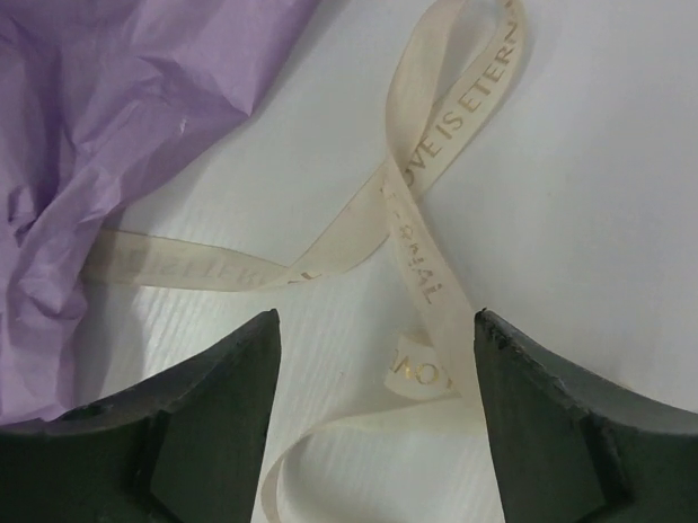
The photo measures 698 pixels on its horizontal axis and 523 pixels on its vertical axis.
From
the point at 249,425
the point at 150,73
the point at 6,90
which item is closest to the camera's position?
the point at 249,425

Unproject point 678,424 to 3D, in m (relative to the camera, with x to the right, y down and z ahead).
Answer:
(0.045, 0.022, 0.063)

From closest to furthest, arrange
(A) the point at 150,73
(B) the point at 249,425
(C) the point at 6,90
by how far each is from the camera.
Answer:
(B) the point at 249,425, (C) the point at 6,90, (A) the point at 150,73

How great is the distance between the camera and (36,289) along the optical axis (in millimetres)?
184

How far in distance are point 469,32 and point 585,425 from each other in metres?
0.196

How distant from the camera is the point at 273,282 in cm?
21.6

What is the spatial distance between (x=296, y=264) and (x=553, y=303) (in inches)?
4.52

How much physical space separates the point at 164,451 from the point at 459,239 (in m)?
0.160

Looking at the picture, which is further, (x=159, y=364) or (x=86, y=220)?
(x=159, y=364)

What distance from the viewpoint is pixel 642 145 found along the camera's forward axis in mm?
214

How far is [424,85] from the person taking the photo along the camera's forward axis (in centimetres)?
21.4

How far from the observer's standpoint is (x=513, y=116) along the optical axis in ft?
0.694

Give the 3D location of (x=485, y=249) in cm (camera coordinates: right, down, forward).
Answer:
(6.0, -0.5, 20.9)

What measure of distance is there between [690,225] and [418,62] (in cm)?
14.5

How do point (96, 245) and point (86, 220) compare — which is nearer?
point (86, 220)

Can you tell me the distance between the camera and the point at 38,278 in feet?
0.601

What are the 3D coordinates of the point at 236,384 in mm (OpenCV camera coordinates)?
(-24, 26, 105)

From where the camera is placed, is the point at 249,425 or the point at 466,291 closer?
the point at 249,425

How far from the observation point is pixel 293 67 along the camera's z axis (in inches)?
8.58

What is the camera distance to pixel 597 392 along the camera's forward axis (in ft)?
0.266

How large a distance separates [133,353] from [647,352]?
0.750 ft

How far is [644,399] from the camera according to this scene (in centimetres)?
7.9

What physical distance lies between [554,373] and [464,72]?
0.527ft
